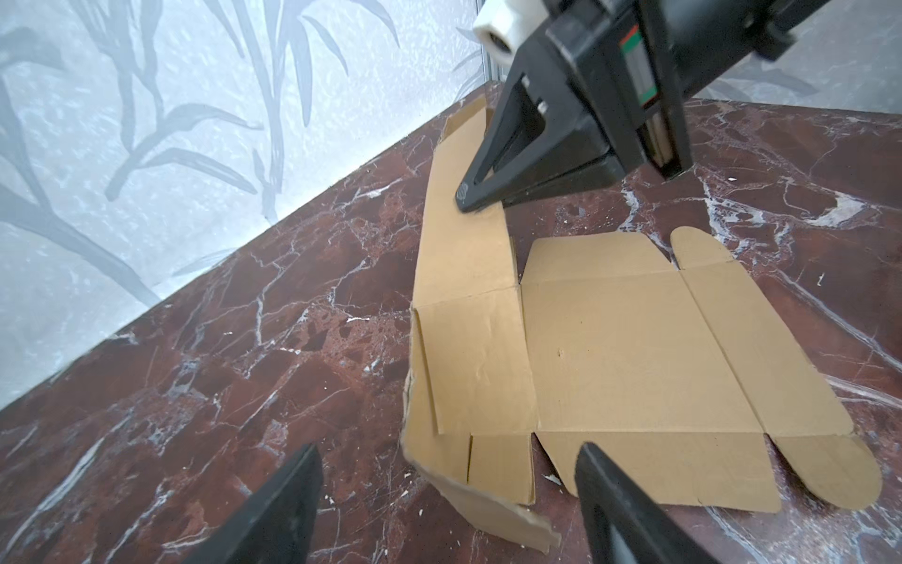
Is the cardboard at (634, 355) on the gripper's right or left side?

right

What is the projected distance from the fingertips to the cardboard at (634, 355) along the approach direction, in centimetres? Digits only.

14.8

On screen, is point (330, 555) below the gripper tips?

yes

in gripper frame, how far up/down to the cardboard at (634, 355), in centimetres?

8.4 down

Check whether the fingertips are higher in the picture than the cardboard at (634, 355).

no

